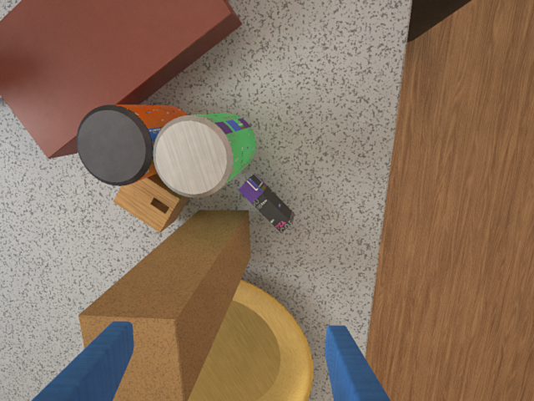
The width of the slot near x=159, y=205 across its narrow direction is 0.009 m.
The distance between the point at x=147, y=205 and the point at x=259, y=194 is 0.120 m.
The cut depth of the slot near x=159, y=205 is 0.014 m.
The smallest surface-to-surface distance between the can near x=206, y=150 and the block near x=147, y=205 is 0.034 m.
